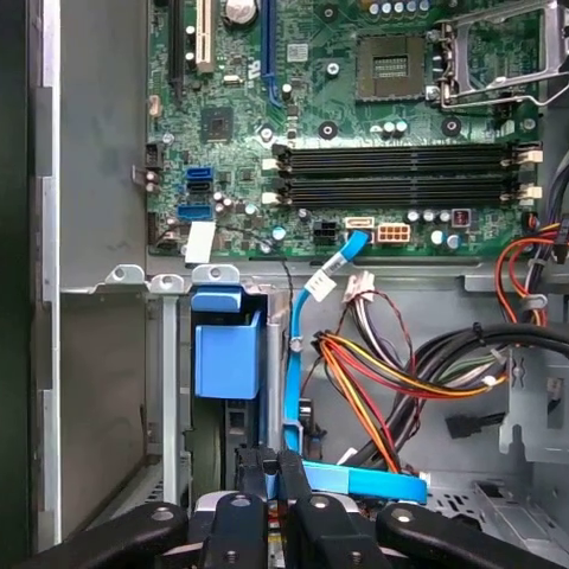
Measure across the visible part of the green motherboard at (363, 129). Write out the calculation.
Real span ≈ 24.4 cm
Edges: (148, 129), (538, 129)
Span in the image = 538 - 148 = 390 px
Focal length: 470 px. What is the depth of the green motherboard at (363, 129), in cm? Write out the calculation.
Distance from the camera = focal length * real span / span in the image = 470 * 24.4 / 390 = 29.4 cm
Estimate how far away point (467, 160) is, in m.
0.28
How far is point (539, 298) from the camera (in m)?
0.25
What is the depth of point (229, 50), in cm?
30.7
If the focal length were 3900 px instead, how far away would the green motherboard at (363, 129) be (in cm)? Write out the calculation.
Distance from the camera = focal length * real span / span in the image = 3900 * 24.4 / 390 = 244.0 cm
